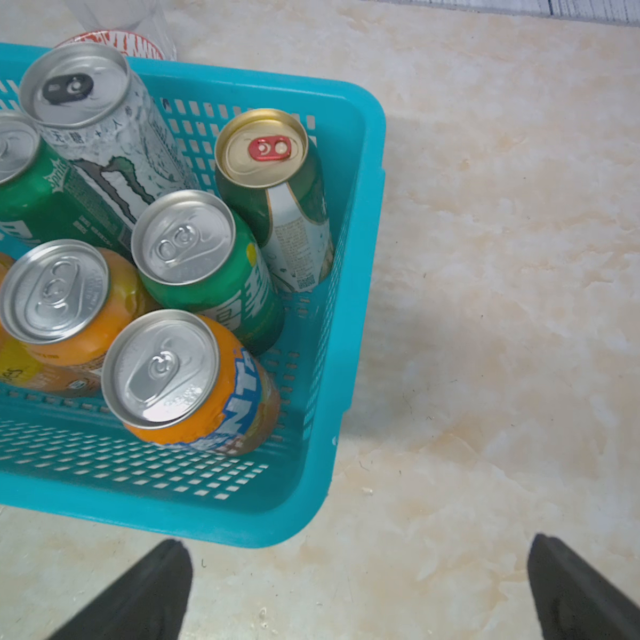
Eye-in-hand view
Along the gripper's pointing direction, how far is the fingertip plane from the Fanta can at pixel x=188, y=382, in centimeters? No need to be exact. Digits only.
8
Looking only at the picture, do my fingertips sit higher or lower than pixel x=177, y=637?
higher
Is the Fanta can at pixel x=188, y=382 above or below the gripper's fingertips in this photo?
above
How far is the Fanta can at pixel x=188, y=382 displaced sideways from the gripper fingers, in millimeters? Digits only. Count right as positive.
-81
